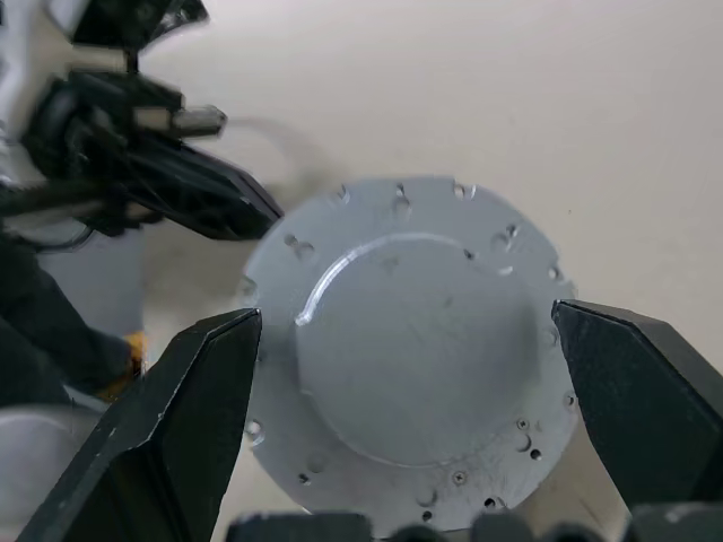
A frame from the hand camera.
Tell me the distance from the viewpoint to the lid located at (418,385). [metres]
0.101
Work out how much farther the surface at (137,169) lies from the camera than the surface at (194,435) does. [metres]
0.105
When you look at this photo, can you tell me which of the two, the surface at (254,364) or the surface at (133,165), is positioned farther away from the camera that took it?
surface at (133,165)
At what distance from the camera does the surface at (460,351) appear in metres?
0.101
How far off is the surface at (531,394) from whoever took this picture in metres?
0.101
In three-dimensional space, how far apart are the surface at (305,405) and the lid located at (418,385) in metres?
0.026
Next, the distance between the surface at (194,435) and the surface at (137,169). [metres]
0.137
Could you estimate how far the surface at (305,405) is from the camera in metres?
0.099
